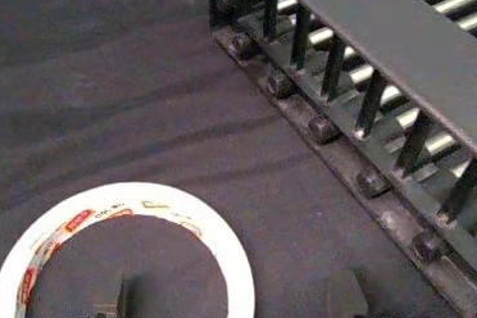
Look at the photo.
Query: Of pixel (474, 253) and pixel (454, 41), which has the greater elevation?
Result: pixel (454, 41)
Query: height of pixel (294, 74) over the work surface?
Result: 2.0 cm
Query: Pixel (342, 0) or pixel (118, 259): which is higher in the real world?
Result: pixel (342, 0)
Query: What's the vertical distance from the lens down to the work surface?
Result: 18.0 cm
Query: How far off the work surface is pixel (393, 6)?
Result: 8.8 cm
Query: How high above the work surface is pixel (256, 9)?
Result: 2.2 cm
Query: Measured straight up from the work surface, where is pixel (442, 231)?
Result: 2.1 cm
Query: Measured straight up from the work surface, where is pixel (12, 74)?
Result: 0.0 cm
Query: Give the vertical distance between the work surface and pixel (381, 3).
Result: 8.7 cm
